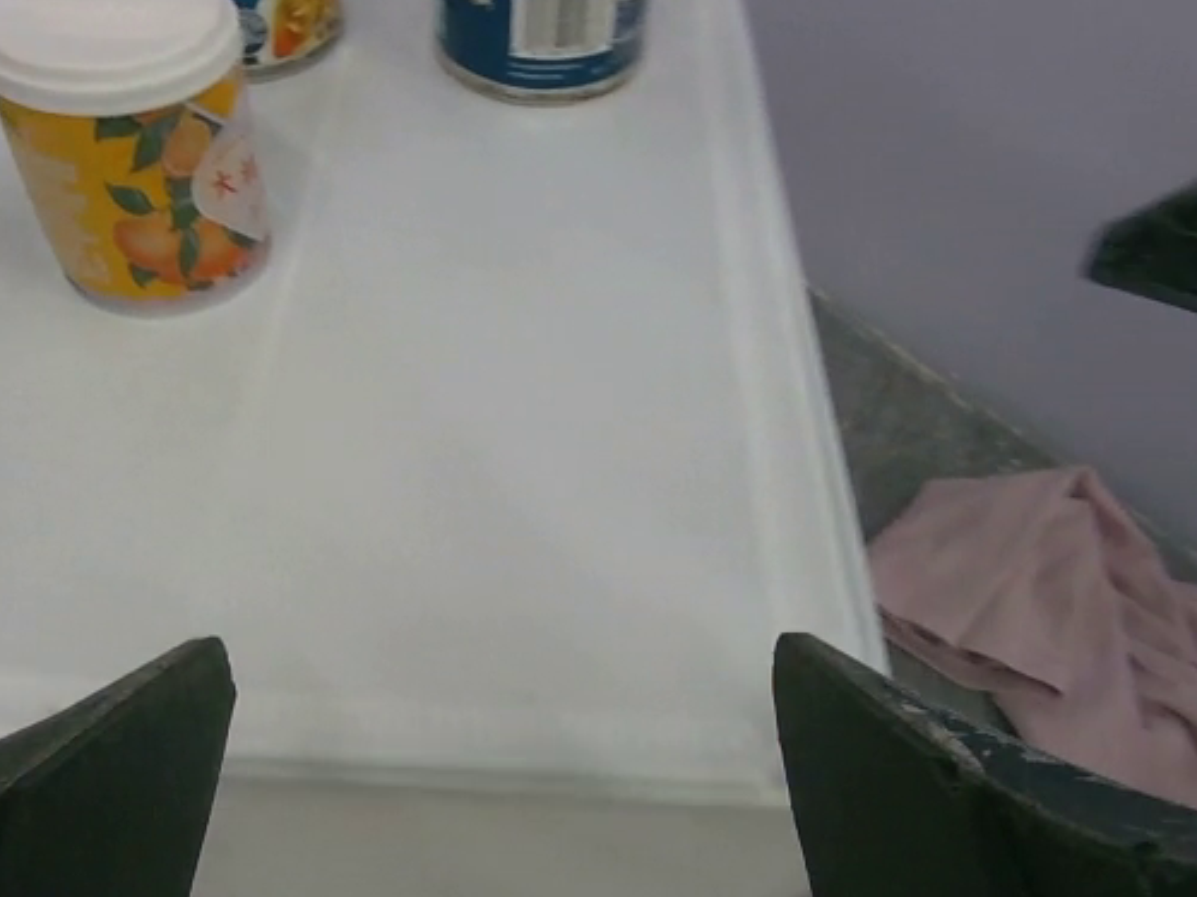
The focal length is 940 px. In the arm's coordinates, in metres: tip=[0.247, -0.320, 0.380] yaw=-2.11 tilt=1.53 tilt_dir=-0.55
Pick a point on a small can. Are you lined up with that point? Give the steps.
Small can: pixel (296, 3)
Spot straight below the gripper: (479, 812)
Gap right in the image ≈ -0.072 m
Gap up in the image ≈ 0.286 m
Image right, in the arm's axes = (cos(yaw), sin(yaw)) = (cos(-2.11), sin(-2.11)) = (-0.513, -0.858)
Image up, in the arm's axes = (-sin(yaw), cos(yaw)) = (0.858, -0.513)
Move = gap right · image right + gap up · image up = -0.072 · (-0.513, -0.858) + 0.286 · (0.858, -0.513) = (0.282, -0.085) m
Goal = tip + move = (0.247, -0.320) + (0.282, -0.085) = (0.529, -0.405) m
Length of the move = √(0.282² + (-0.085)²) = 0.295 m
Lined up (within 0.02 m)? 0.295 ≥ 0.02, so no
